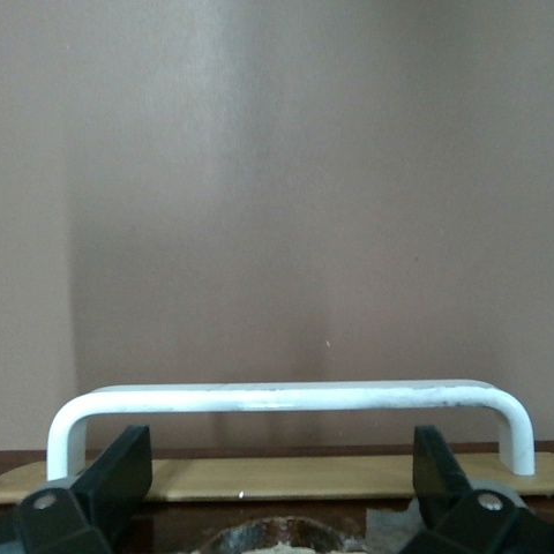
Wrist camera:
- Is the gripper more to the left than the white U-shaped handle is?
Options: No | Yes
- Yes
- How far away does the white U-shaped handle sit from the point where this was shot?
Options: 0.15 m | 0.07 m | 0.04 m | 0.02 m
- 0.15 m
